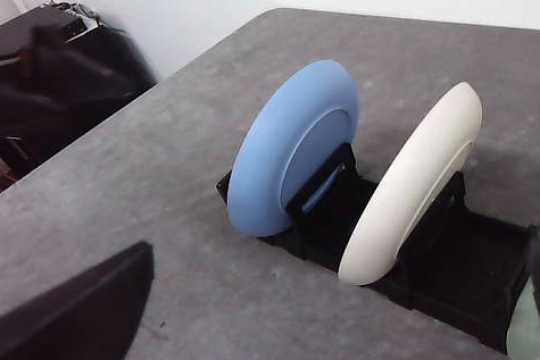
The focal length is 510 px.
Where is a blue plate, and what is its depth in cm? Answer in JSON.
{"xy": [307, 118], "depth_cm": 46.9}
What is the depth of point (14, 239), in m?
0.725
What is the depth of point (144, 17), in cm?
158.7
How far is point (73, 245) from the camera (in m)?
0.677
